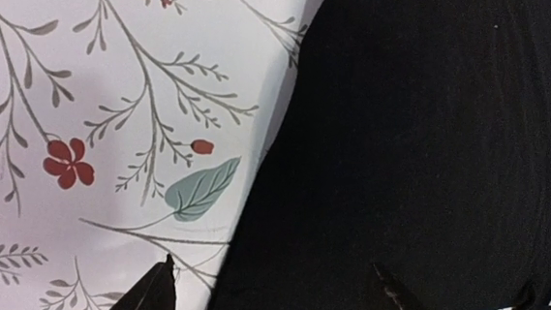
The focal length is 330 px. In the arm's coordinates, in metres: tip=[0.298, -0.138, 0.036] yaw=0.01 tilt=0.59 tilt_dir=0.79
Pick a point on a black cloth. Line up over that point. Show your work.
Black cloth: at (422, 158)
Where the gripper would land: (232, 239)
Gap right in the picture ≈ 0.108 m
Gap up in the picture ≈ 0.024 m
Picture right, in the arm's axes = (cos(yaw), sin(yaw)) = (cos(0.01), sin(0.01)) = (1.000, 0.010)
Picture up, in the arm's axes = (-sin(yaw), cos(yaw)) = (-0.010, 1.000)
Move = gap right * picture right + gap up * picture up = 0.108 * (1.000, 0.010) + 0.024 * (-0.010, 1.000) = (0.108, 0.025) m
Target = tip + move = (0.298, -0.138) + (0.108, 0.025) = (0.406, -0.113) m
Length of the move = sqrt(0.108^2 + 0.025^2) = 0.111 m
Lined up before moving (within 0.02 m)? 0.111 >= 0.02, so no
